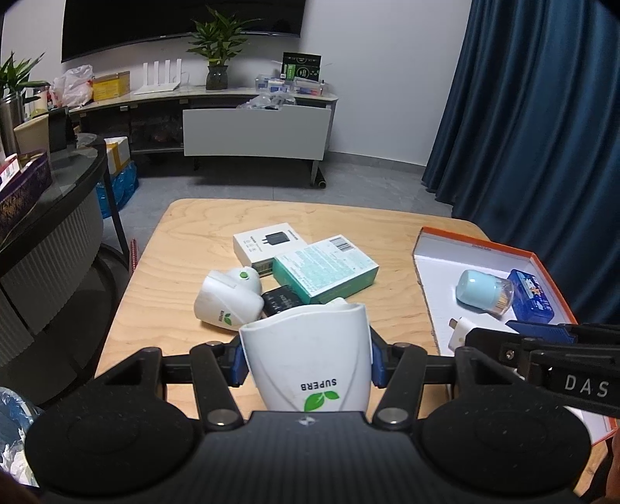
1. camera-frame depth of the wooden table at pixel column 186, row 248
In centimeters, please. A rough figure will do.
35 cm, roughly.
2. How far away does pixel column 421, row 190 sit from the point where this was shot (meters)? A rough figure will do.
1.62 m from the camera.
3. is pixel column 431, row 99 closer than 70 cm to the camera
no
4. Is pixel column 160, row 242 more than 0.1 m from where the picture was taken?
yes
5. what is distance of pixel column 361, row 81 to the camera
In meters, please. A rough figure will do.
Its depth is about 1.37 m.
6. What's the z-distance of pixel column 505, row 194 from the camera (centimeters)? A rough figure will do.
106 cm from the camera.
